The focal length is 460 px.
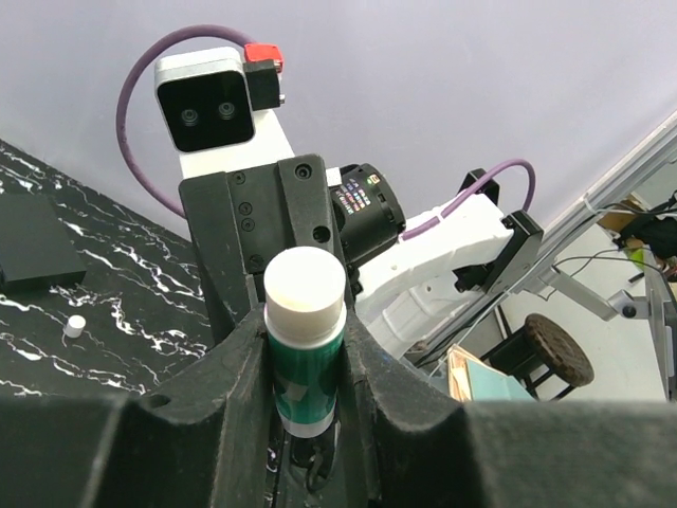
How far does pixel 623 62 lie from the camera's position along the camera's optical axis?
688 millimetres

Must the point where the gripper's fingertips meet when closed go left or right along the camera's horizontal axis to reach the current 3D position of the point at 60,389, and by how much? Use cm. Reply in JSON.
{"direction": "left", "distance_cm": 31.0}

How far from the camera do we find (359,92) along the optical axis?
0.718m

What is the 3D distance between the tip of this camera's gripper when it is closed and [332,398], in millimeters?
33

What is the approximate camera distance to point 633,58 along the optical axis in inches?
26.94

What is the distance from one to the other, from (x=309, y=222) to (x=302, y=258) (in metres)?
0.105

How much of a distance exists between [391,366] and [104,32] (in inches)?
30.70

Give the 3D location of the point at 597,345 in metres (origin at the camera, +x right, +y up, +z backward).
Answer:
(1.479, -0.525, -2.687)

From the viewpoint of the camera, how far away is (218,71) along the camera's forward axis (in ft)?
0.686

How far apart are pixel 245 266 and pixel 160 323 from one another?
51.9 cm

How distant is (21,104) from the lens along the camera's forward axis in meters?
0.737

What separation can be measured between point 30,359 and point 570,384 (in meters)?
2.002

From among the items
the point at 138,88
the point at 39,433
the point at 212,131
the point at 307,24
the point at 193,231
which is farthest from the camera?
the point at 138,88

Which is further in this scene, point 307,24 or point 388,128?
point 388,128

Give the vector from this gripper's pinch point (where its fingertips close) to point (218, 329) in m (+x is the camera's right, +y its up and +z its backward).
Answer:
(-0.046, -0.017, -0.066)

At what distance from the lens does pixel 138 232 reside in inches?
30.12

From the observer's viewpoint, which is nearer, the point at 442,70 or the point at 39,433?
the point at 39,433

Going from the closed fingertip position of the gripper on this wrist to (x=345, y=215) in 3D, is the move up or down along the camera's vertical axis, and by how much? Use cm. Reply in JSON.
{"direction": "up", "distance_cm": 4.4}

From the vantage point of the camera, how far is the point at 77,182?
76.5cm

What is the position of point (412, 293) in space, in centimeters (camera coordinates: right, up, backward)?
(8.5, -4.7, -54.4)

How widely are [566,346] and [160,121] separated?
5.823 feet

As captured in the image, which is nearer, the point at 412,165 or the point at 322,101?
the point at 322,101

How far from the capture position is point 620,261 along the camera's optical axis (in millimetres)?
2932

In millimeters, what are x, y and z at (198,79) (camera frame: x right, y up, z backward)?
(-65, 81, -208)

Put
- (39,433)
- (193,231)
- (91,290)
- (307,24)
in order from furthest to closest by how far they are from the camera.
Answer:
(307,24) > (91,290) > (193,231) > (39,433)

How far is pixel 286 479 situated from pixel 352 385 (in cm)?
58.2

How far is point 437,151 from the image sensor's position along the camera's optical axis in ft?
2.518
